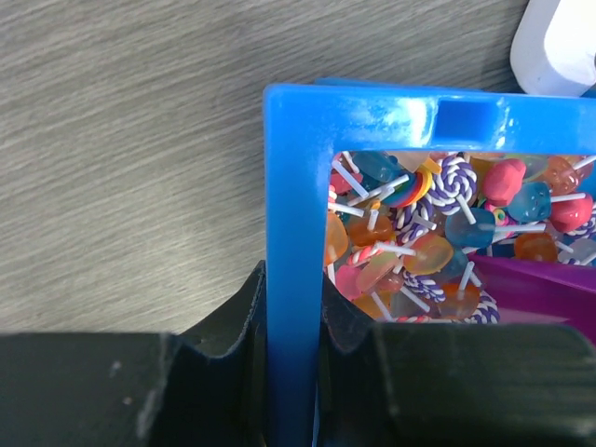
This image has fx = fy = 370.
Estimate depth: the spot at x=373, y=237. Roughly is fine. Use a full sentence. Relative to the camera, the spot at x=373, y=237 sits at a depth of 7 in.
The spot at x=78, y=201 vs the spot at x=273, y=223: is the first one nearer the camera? no
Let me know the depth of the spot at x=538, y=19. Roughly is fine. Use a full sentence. The spot at x=538, y=19 has a depth from the camera of 6 in.
